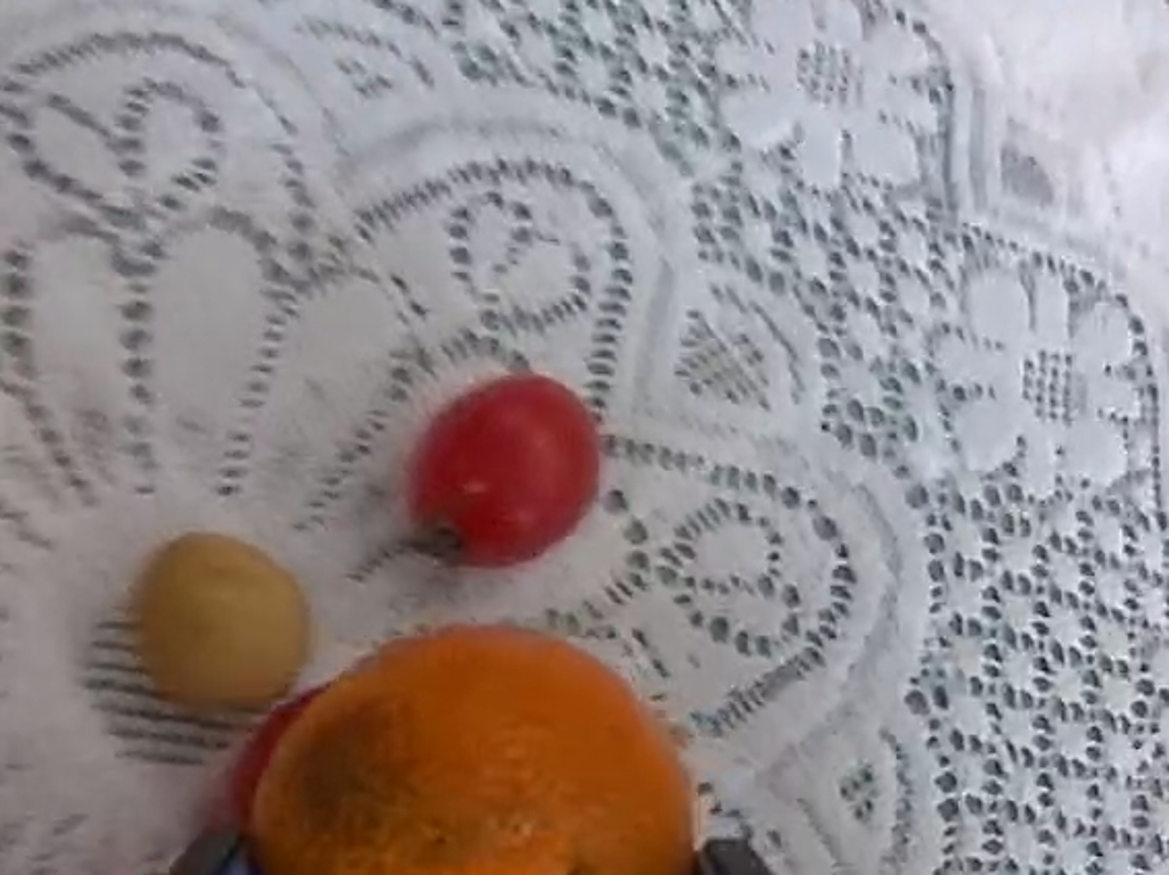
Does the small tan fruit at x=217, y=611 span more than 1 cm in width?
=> yes
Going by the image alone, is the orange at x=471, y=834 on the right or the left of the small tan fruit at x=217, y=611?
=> right
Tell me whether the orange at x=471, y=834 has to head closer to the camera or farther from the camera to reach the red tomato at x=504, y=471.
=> farther
